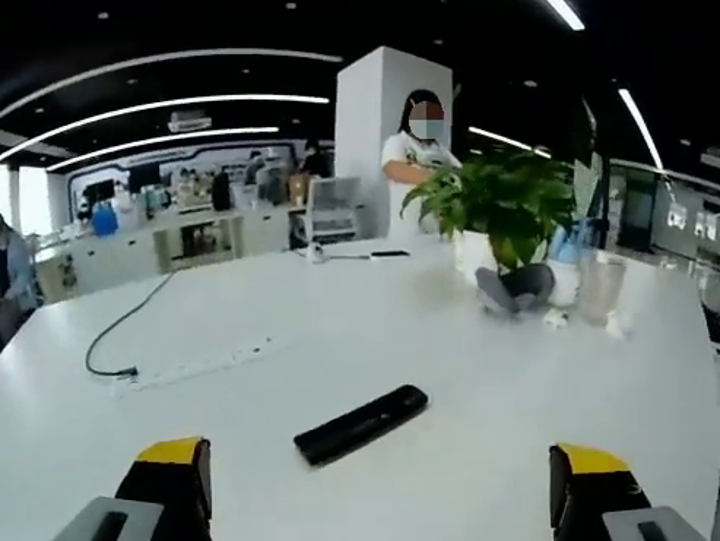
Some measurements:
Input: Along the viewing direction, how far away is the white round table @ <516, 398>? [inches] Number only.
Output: 12.1
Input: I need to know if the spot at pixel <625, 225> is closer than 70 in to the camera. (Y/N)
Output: N
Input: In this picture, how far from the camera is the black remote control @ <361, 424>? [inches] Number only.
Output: 10.9
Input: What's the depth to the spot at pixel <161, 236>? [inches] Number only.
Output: 100.0
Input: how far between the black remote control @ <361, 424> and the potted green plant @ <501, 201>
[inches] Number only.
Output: 18.8
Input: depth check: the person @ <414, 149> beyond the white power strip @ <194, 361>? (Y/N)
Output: Y
